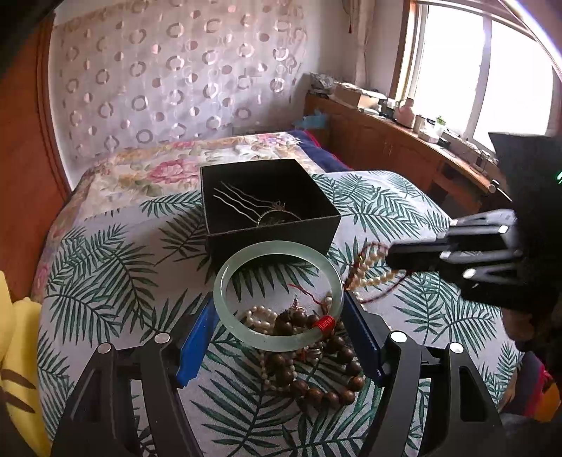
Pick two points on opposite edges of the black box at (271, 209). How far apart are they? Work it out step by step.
Physical span ≈ 14.2 cm
Opposite edges: (204, 217), (331, 203)
Span in pixels = √((331 − 204)² + (217 − 203)²) = 128 px
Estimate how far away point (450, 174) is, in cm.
92.0
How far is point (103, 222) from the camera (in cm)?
24.1
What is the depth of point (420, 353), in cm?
5.8
